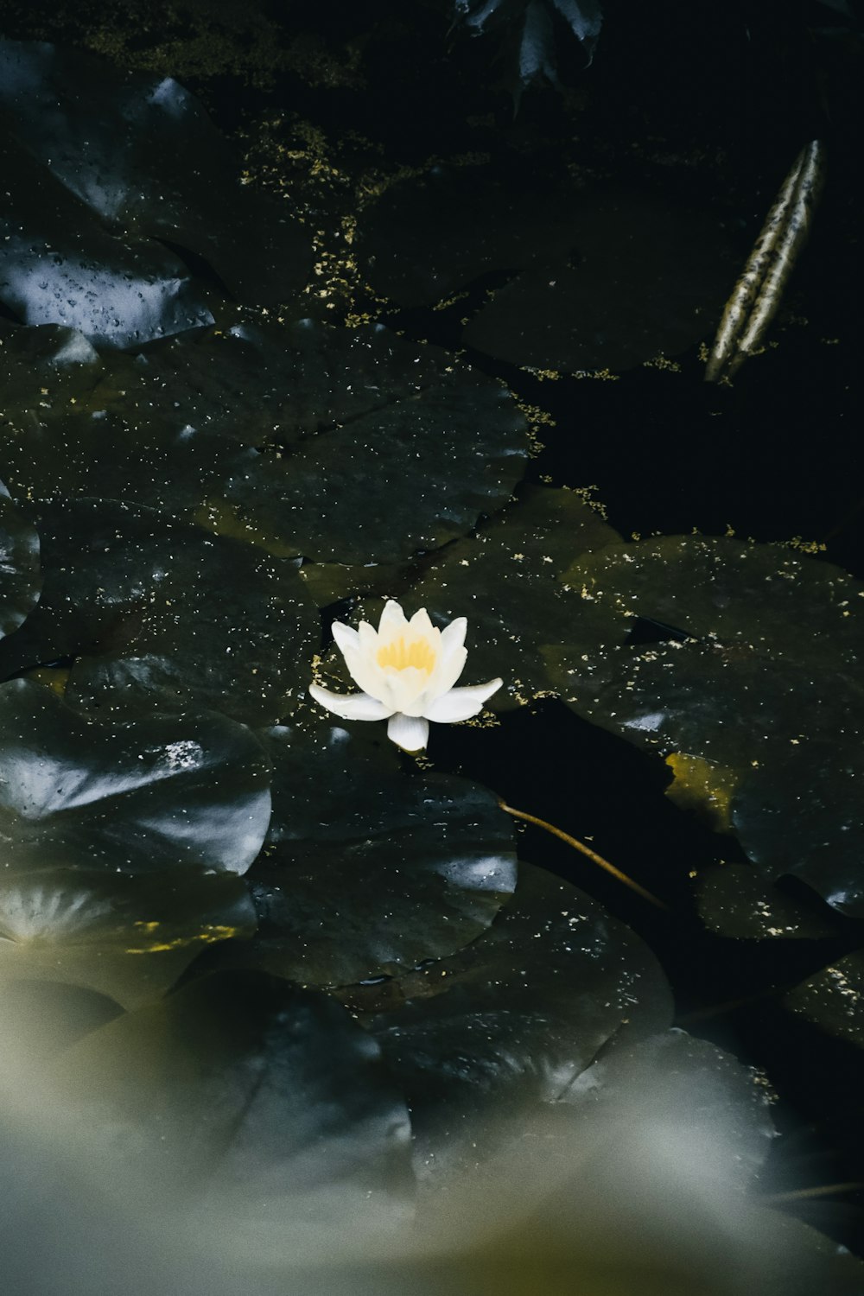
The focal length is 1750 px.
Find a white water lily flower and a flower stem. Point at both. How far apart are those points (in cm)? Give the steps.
White water lily flower: pixel (404, 676), depth ≈ 96.8 cm
Flower stem: pixel (584, 853), depth ≈ 96.9 cm
Offset in the image plane ≈ 14.0 cm
Depth offset = 96.9 − 96.8 = 0.1 cm
Distance = √(offset in the image plane² + depth offset²) = √(14.0² + 0.1²) = 14.0 cm
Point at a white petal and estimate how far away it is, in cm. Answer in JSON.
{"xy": [352, 704], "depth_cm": 99.7}
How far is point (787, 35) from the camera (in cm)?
141.5
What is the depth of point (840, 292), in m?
1.44
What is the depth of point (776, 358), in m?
1.36
